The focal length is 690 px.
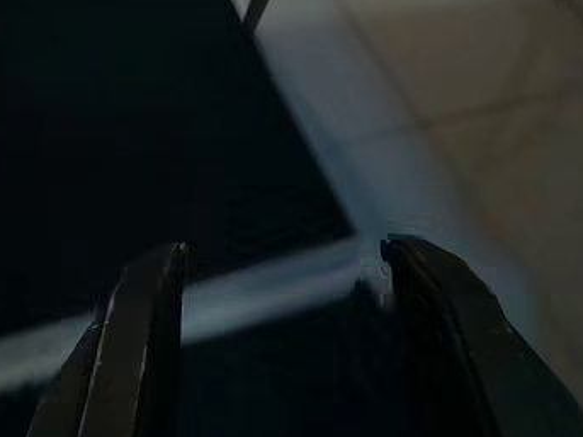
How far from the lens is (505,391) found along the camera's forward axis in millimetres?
77

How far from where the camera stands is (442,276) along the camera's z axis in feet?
0.313

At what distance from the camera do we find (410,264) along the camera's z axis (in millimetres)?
102

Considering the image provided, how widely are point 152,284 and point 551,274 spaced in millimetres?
890

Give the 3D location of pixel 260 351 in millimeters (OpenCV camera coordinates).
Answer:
(-35, 145, 783)

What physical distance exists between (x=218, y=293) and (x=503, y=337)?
2.432ft

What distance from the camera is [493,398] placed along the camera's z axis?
0.077m

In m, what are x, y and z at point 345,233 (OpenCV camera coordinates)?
(0.067, 0.018, 0.884)

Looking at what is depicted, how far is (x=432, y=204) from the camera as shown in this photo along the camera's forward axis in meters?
0.947

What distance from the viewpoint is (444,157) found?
99.7 cm

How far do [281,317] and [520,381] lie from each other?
73.8 centimetres

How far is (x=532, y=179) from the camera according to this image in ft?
3.253

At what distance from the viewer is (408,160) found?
0.987m

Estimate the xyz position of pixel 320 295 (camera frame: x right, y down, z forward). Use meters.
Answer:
(0.032, 0.088, 0.831)

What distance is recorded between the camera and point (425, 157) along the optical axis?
0.993 metres
